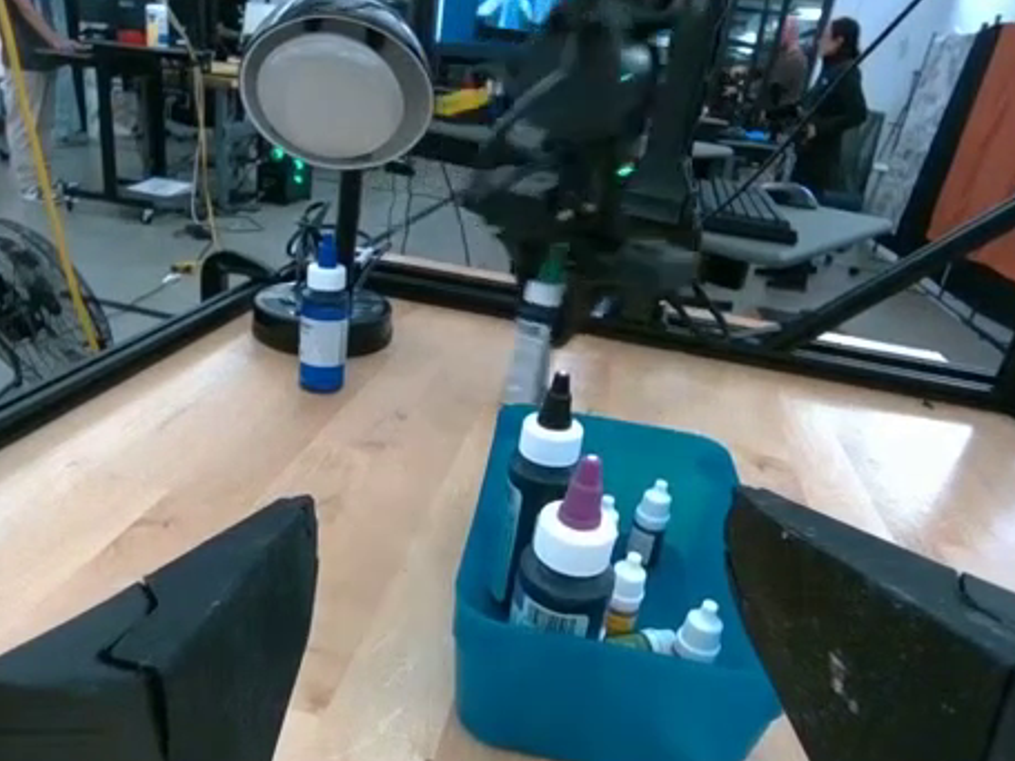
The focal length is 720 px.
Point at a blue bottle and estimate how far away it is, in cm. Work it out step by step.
Pixel: (326, 283)
Edges: (323, 236), (323, 392)
Span in pixels = 392 − 236 = 156 px
Real span ≈ 11.9 cm
Distance from the camera = focal length × real span / span in pixels = 720 × 11.9 / 156 = 54.9 cm
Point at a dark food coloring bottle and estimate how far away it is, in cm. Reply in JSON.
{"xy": [564, 572], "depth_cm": 27.6}
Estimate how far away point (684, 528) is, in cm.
39.8
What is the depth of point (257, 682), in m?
0.081
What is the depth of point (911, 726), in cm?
6.9
